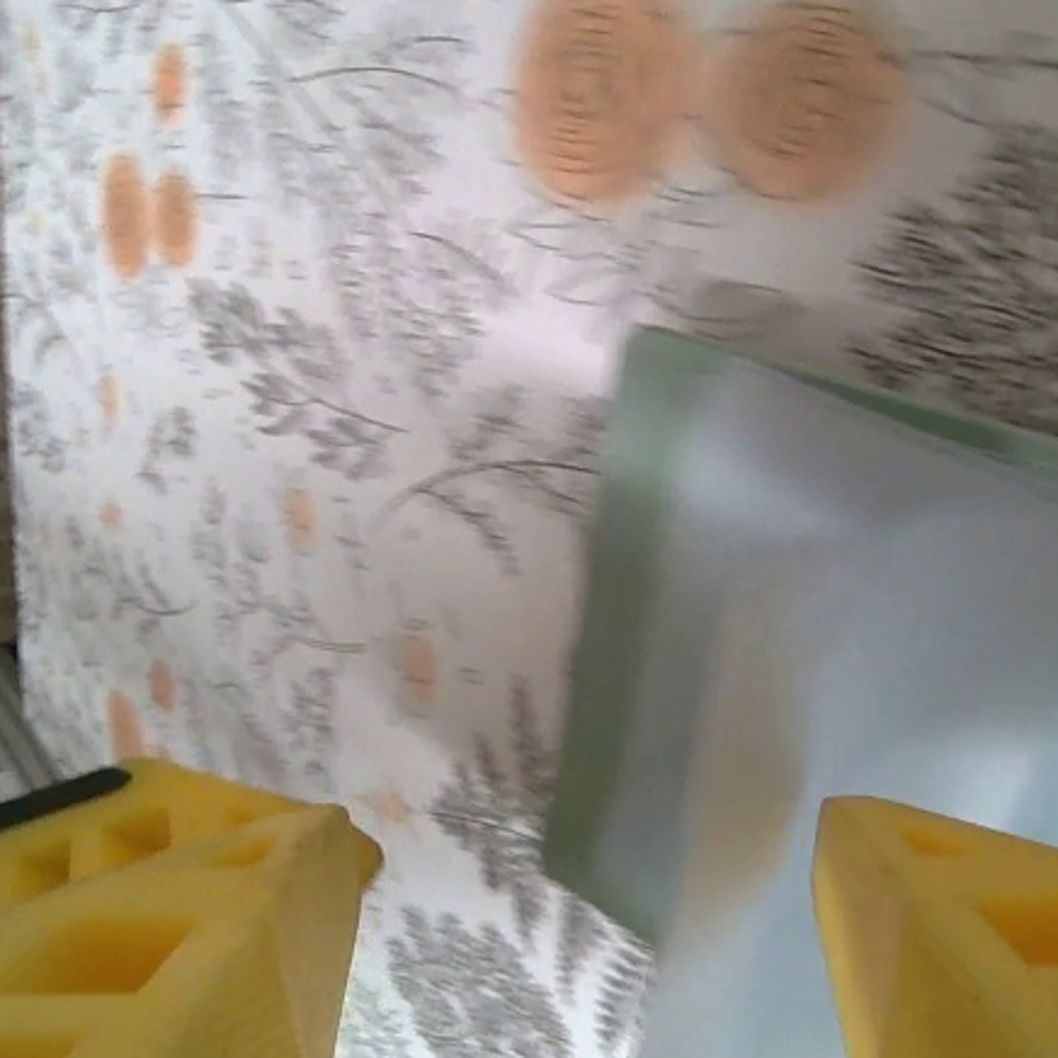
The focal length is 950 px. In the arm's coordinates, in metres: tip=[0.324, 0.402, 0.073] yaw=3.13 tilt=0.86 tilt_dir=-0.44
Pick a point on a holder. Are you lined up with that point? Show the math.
Holder: pixel (933, 656)
Going straight down, the gripper lands at: (884, 696)
Offset right in the image ~ 0.007 m
Offset up in the image ~ 0.007 m
Image right, in the arm's axes = (cos(yaw), sin(yaw)) = (cos(3.13), sin(3.13)) = (-1.000, 0.012)
Image up, in the arm's axes = (-sin(yaw), cos(yaw)) = (-0.012, -1.000)
Move = offset right * image right + offset up * image up = 0.007 * (-1.000, 0.012) + 0.007 * (-0.012, -1.000) = (-0.007, -0.007) m
New position = tip + move = (0.324, 0.402) + (-0.007, -0.007) = (0.317, 0.395) m
Length of the move = sqrt((-0.007)**2 + (-0.007)**2) = 0.010 m
Lined up (within 0.02 m)? 0.010 < 0.02, so yes
